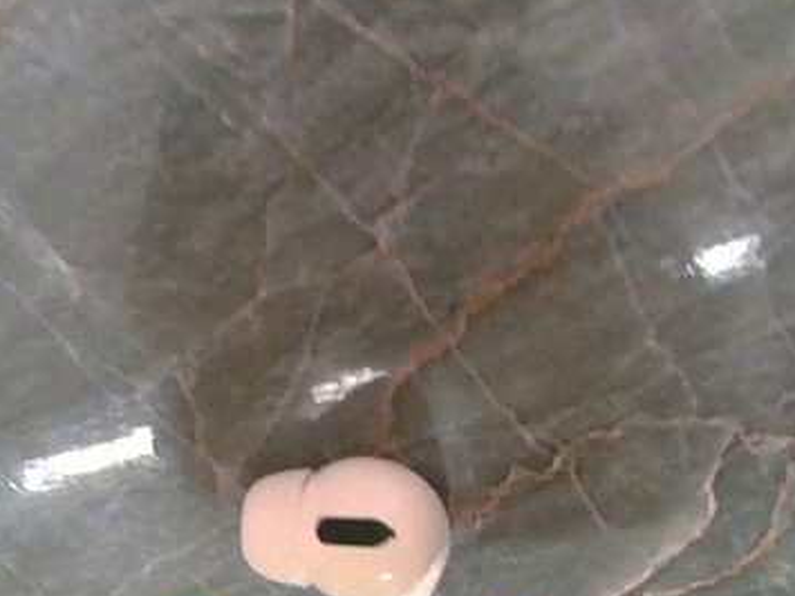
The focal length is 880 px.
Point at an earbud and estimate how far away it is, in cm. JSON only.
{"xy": [354, 527], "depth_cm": 9.3}
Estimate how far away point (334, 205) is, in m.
0.085
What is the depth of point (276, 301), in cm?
9.0
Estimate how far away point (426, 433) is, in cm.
9.7
